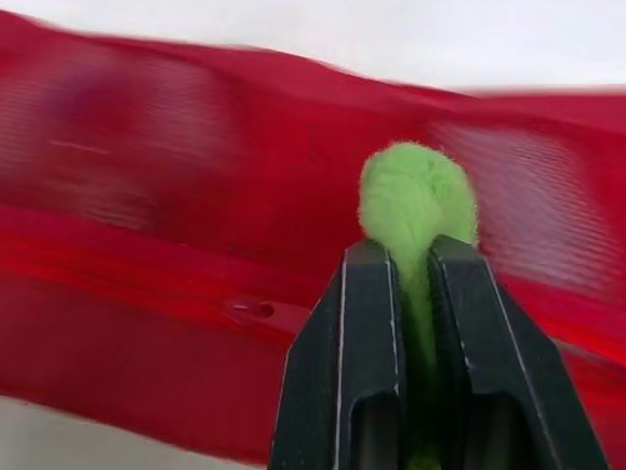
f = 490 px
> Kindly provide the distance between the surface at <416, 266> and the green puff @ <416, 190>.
16 mm.
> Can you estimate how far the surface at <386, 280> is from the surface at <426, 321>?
9 mm.
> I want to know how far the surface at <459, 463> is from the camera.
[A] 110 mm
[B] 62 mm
B
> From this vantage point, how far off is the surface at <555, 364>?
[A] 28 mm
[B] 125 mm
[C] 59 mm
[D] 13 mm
C
